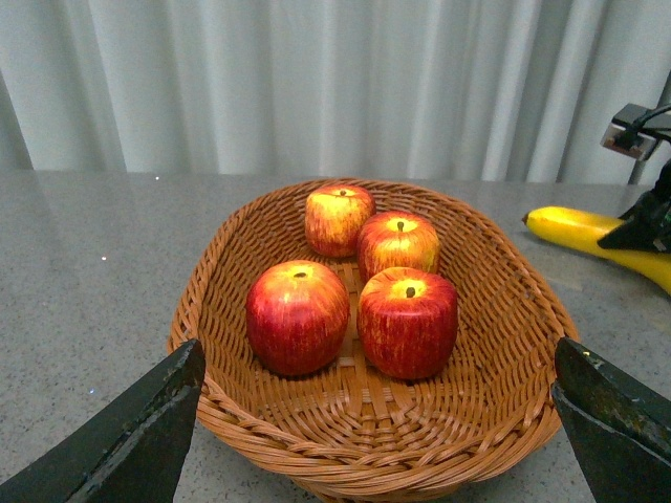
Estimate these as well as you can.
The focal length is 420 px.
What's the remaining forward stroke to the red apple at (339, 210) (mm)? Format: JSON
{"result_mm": 272}
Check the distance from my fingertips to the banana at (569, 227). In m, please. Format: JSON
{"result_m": 0.432}
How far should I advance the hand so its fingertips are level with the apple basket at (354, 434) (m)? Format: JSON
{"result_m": 0.078}
